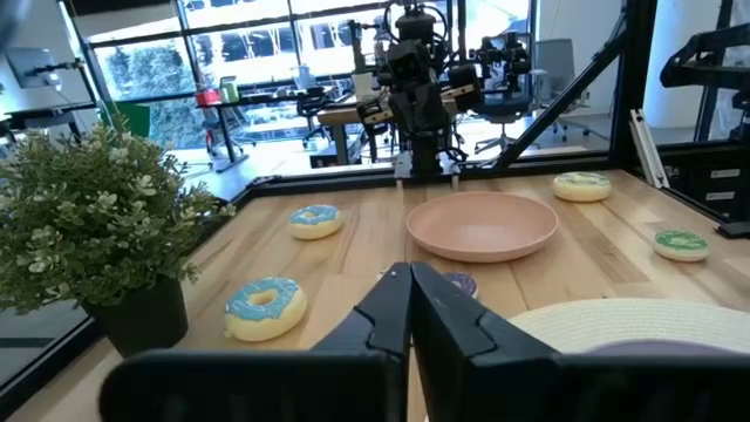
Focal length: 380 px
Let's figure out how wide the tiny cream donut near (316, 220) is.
3 inches
